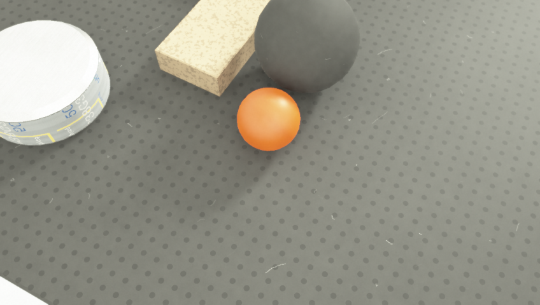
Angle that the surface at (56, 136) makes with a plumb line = 0°
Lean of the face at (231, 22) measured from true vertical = 90°
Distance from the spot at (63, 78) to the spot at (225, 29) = 113mm
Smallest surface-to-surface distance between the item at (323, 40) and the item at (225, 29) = 9mm
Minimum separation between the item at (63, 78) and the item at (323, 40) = 102mm
